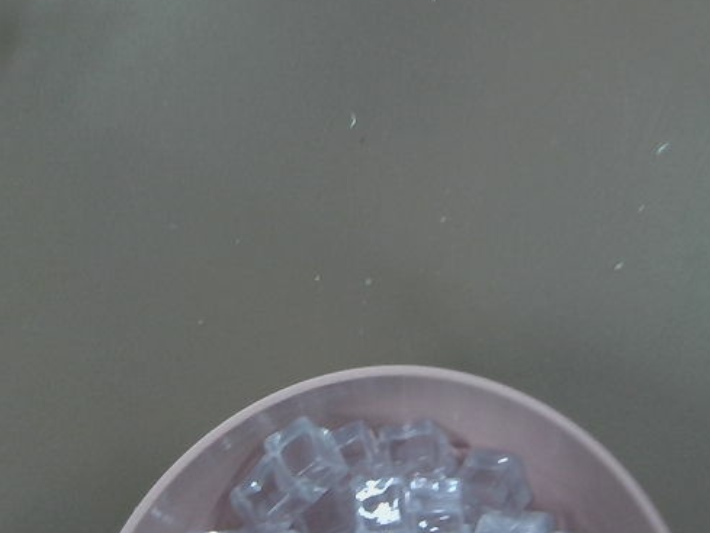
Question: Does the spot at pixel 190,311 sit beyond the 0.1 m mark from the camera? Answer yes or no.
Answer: Yes.

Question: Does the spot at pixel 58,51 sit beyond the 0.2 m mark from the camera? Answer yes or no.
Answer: Yes.

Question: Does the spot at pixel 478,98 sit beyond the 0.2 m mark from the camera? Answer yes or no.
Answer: Yes.

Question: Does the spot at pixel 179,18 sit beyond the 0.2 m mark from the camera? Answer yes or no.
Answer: Yes.

